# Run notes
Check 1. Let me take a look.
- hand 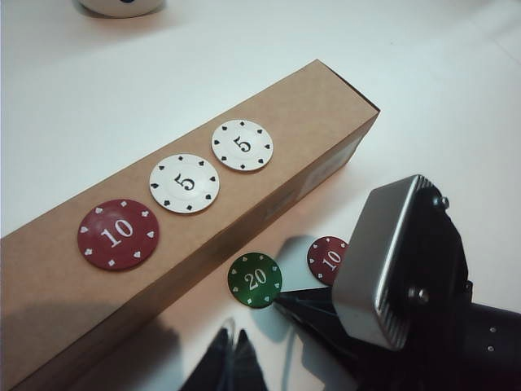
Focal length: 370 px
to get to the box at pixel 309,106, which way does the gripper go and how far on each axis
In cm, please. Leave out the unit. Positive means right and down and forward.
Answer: [3.7, -0.9, 19.2]
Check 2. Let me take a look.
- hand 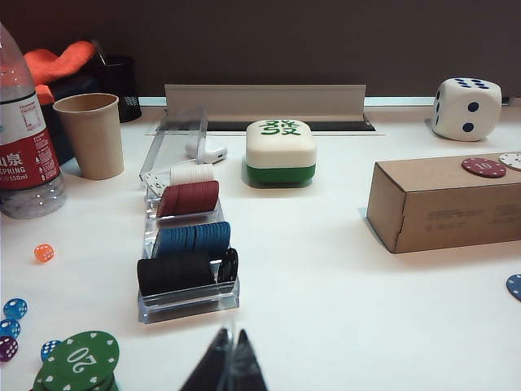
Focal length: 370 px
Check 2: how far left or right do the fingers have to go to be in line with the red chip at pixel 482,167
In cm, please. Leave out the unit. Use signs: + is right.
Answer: 21.1
